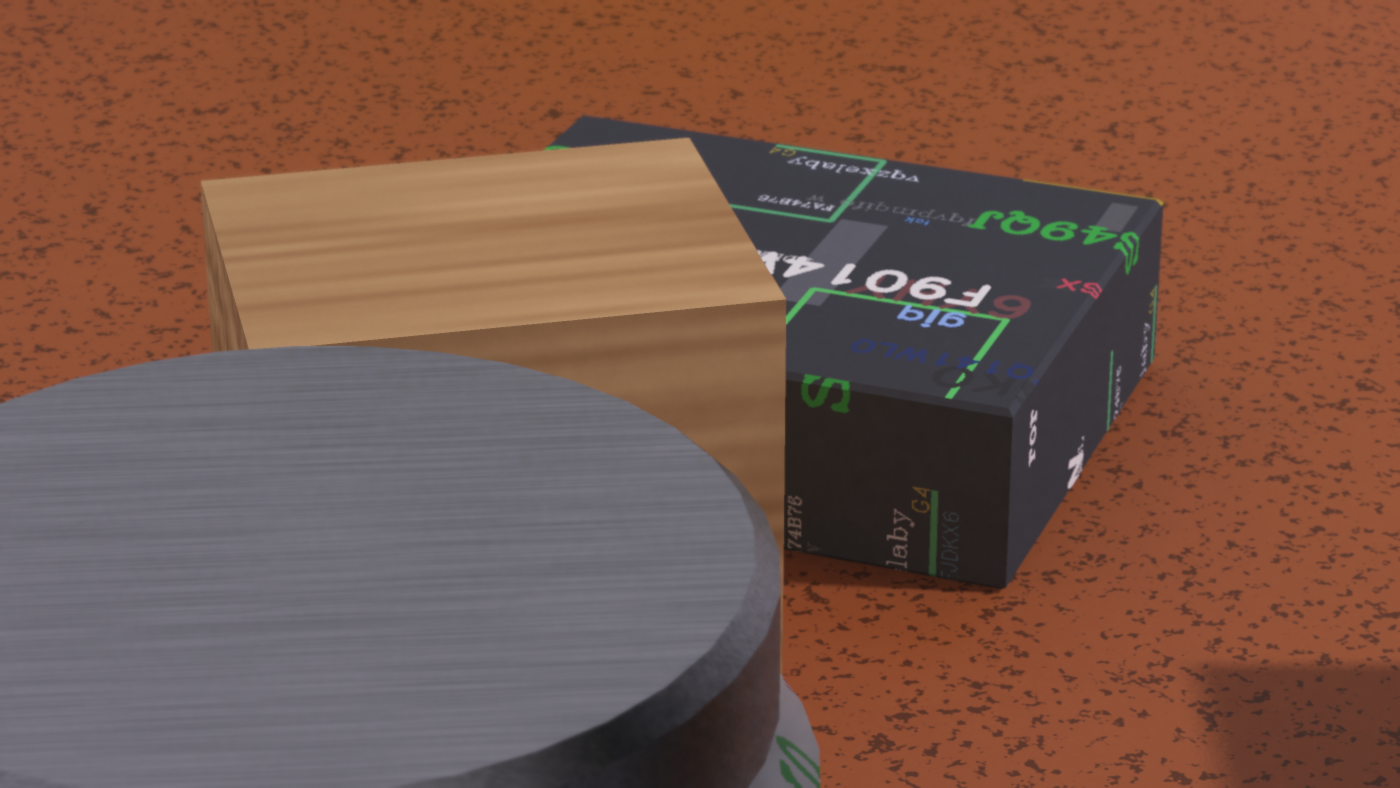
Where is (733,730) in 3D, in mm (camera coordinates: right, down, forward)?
(2, 25, 275)

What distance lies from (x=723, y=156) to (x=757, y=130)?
3.05 inches

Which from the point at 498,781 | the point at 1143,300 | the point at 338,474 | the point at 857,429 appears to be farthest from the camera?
the point at 1143,300

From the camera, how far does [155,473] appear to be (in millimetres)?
298

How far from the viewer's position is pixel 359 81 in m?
0.634

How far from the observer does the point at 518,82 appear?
2.079 ft

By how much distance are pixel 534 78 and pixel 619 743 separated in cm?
38.0

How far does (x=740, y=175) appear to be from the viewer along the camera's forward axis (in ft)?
1.744

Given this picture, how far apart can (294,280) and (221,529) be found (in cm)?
12.8

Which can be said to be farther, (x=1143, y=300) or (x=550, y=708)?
(x=1143, y=300)

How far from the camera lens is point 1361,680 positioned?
1.496 feet

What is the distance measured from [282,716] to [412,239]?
166 millimetres

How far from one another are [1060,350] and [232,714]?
23.3cm

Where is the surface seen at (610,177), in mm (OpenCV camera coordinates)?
(-11, -25, 442)

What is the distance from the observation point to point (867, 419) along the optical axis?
0.472 m

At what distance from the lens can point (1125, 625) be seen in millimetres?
468

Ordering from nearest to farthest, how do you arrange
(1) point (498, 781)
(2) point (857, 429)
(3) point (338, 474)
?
1. (1) point (498, 781)
2. (3) point (338, 474)
3. (2) point (857, 429)

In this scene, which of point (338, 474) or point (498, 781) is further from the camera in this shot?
point (338, 474)

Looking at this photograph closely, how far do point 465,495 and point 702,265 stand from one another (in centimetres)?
12.8

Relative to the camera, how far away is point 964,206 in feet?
1.711

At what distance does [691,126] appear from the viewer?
0.616m

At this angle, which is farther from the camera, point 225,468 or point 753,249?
point 753,249

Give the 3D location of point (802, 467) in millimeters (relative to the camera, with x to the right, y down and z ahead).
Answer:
(13, 9, 479)
